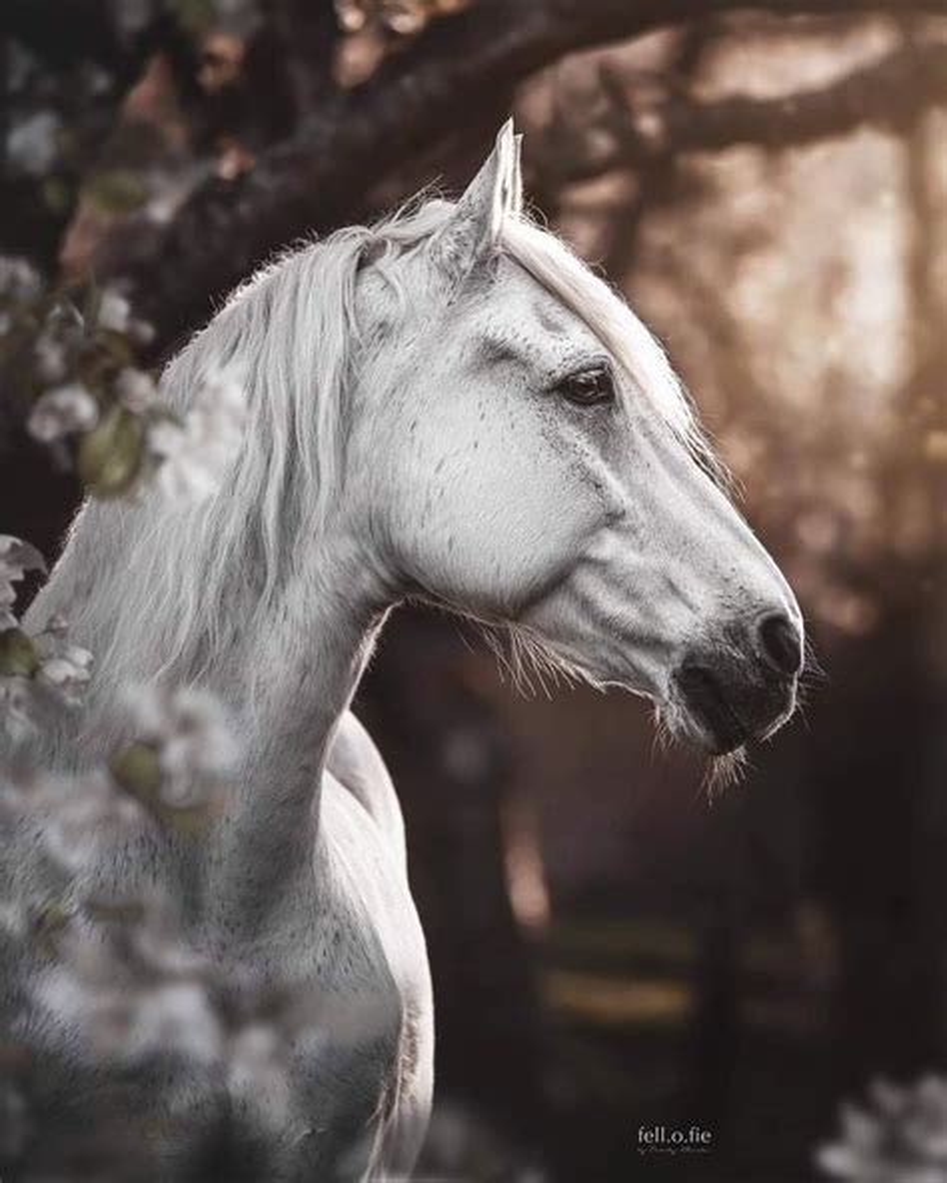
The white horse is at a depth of 3.54 m.
